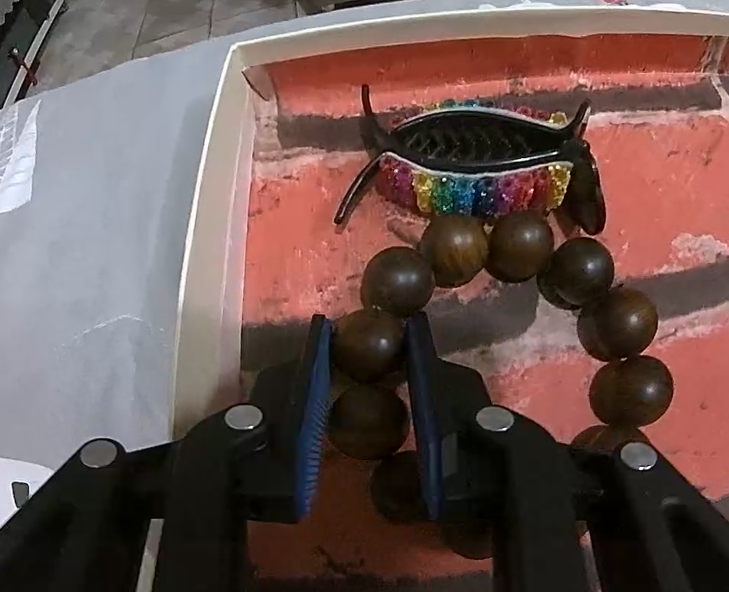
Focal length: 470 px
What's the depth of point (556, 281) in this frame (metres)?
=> 0.129
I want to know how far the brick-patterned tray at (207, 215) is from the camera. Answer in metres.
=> 0.132
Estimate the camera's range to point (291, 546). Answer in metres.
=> 0.121
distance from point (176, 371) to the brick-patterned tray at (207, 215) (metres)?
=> 0.048
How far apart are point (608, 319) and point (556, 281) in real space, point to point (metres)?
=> 0.020
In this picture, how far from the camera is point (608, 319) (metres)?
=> 0.118
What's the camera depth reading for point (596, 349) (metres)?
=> 0.123
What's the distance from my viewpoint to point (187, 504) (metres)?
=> 0.058
